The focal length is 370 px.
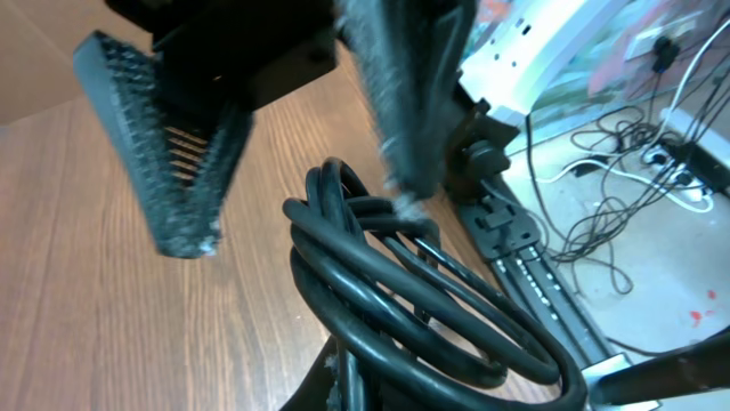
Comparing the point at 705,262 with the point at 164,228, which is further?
the point at 705,262

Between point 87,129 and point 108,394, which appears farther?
point 87,129

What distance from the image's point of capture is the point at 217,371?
0.420m

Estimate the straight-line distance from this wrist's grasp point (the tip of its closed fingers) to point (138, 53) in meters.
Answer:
0.122

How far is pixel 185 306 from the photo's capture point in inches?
18.43

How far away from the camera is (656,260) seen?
122.9cm

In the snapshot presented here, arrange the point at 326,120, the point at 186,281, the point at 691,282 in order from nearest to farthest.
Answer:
the point at 186,281 → the point at 326,120 → the point at 691,282

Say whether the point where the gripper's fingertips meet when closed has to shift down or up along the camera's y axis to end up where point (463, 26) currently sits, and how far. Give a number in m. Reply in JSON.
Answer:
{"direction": "up", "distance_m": 0.086}

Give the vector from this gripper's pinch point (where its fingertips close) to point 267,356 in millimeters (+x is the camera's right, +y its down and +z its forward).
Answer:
(-111, 137, 323)

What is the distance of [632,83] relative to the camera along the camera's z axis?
4.619 feet

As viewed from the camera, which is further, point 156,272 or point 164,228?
point 156,272

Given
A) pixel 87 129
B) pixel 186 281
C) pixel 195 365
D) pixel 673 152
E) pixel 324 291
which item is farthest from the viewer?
pixel 673 152

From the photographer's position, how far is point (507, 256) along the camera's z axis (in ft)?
1.337

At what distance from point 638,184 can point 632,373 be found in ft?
4.511

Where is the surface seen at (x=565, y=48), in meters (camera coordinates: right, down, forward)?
(0.157, -0.124, 0.290)

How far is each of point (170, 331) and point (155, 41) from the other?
0.415 metres

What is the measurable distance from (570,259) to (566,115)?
1.941ft

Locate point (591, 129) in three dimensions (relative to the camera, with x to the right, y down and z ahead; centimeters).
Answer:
(93.6, -31.8, 152.9)

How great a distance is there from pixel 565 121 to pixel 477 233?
4.372ft

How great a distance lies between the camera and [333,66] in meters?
0.156

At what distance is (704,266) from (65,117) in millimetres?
1799

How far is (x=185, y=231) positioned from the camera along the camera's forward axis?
12.0cm

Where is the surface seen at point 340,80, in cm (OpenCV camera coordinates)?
(-4.4, -21.6, 63.8)

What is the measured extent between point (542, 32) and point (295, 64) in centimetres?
22.5

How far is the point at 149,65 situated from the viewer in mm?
130

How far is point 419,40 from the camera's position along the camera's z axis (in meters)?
0.108

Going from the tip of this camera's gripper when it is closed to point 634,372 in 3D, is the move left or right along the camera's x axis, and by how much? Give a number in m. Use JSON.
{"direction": "right", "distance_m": 0.202}
